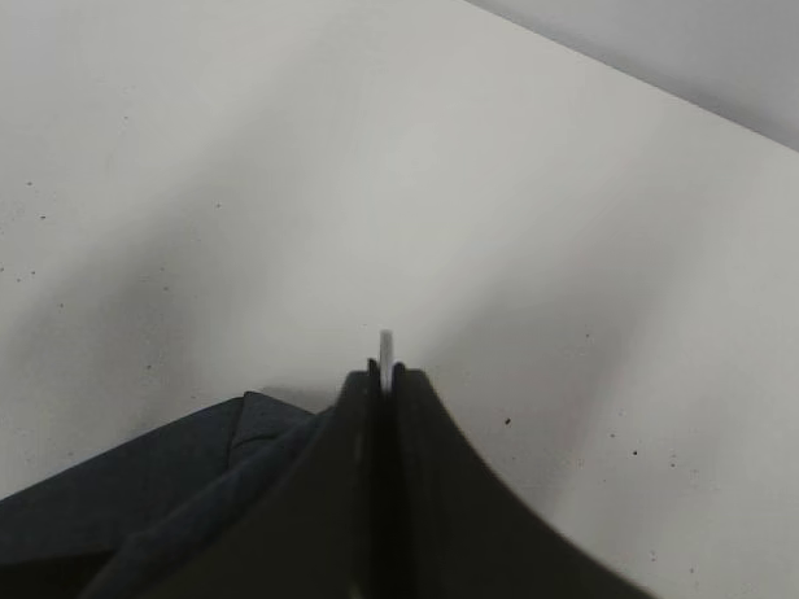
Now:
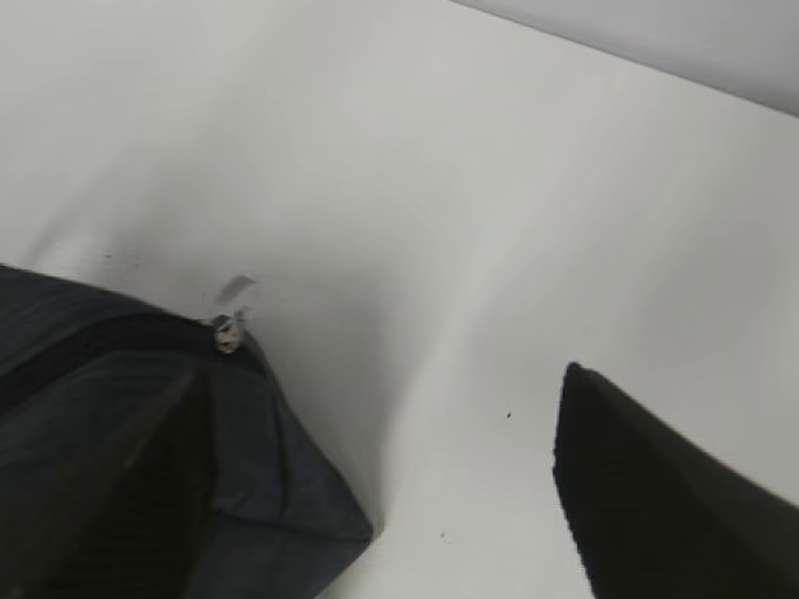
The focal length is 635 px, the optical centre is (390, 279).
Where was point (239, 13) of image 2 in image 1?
out of view
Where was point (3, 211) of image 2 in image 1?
out of view
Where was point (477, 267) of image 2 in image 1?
[473, 262]
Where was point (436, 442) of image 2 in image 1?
hidden
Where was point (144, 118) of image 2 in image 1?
[82, 66]
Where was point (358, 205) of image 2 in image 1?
[339, 185]
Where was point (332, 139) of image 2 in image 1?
[311, 112]
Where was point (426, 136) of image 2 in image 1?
[417, 120]
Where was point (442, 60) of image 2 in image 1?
[436, 43]
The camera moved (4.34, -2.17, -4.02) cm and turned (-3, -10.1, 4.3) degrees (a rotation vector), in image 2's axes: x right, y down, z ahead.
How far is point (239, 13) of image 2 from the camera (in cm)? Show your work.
In image 1: out of view, so can't triangulate
Depth by eye: about 41.9 cm
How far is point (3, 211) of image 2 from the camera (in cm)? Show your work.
In image 1: out of view, so can't triangulate
Depth by eye: about 40.8 cm
